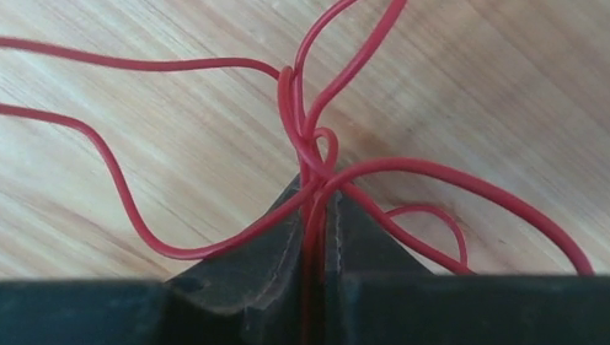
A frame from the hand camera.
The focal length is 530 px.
pixel <130, 84> z distance from camera - 14.9cm
distant one of pixel <471, 85>, pixel <453, 268> - pixel <453, 268>
farthest of pixel <362, 122> and pixel <332, 253> - pixel <362, 122>
